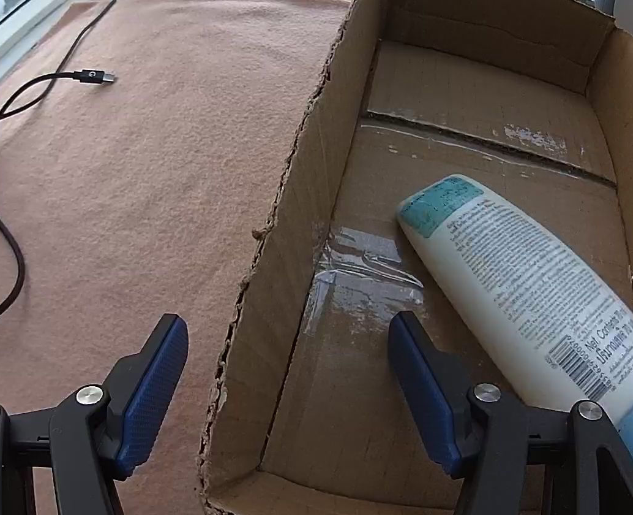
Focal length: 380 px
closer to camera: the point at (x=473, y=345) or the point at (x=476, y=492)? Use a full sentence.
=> The point at (x=473, y=345) and the point at (x=476, y=492) differ in depth, and the closer of them is the point at (x=476, y=492).
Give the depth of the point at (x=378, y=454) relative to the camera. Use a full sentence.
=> Looking through the camera, the point at (x=378, y=454) is about 4.4 inches away.
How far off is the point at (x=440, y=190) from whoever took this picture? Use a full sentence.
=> From the lens, the point at (x=440, y=190) is about 5.6 inches away.
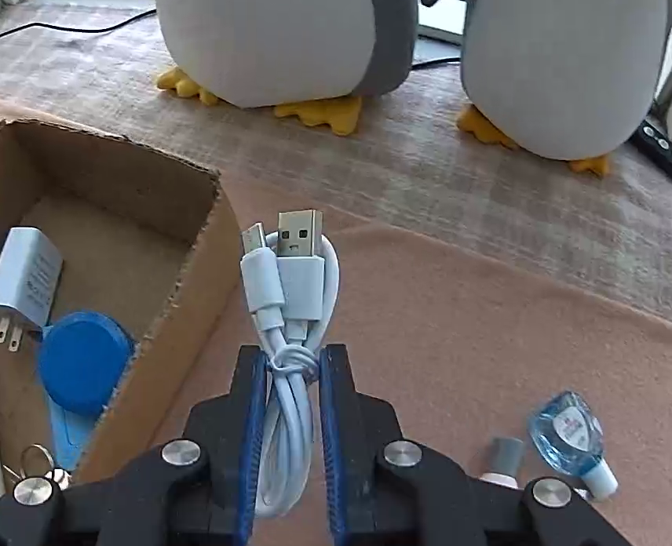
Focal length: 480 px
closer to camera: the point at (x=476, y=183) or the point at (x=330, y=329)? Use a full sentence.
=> The point at (x=476, y=183) and the point at (x=330, y=329) differ in depth, and the closer of them is the point at (x=330, y=329).
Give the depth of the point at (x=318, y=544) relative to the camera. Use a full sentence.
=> Looking through the camera, the point at (x=318, y=544) is about 7.4 inches away.
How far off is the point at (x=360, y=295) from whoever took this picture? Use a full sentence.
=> From the lens, the point at (x=360, y=295) is about 9.5 inches away.
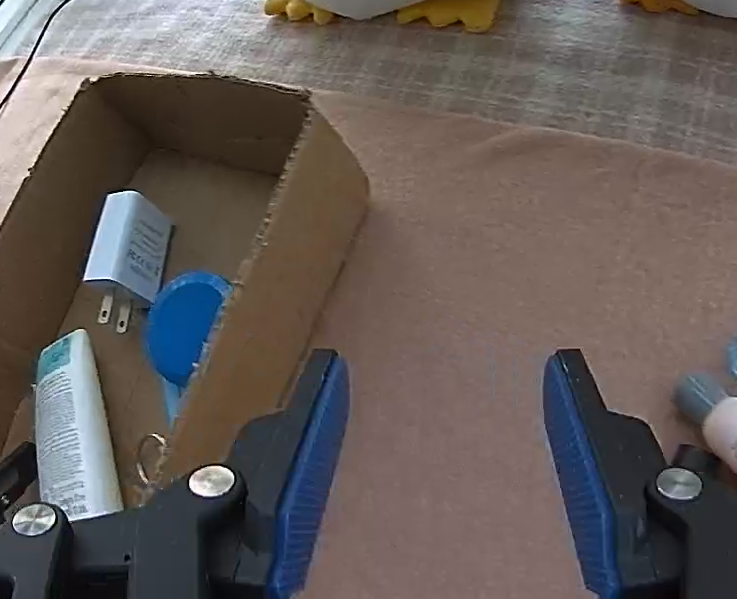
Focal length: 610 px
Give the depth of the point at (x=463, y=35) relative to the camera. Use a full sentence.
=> Looking through the camera, the point at (x=463, y=35) is about 11.4 inches away.
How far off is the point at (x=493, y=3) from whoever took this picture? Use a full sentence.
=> From the lens, the point at (x=493, y=3) is about 11.1 inches away.
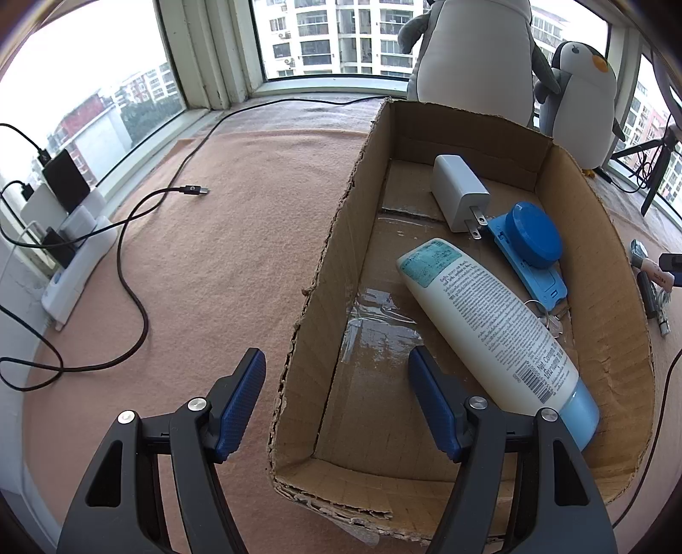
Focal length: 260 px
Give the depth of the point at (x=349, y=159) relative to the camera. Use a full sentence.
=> Looking through the camera, the point at (x=349, y=159) is about 9.1 inches away.
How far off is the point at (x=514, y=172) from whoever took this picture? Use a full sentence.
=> From the lens, the point at (x=514, y=172) is about 7.4 inches away.
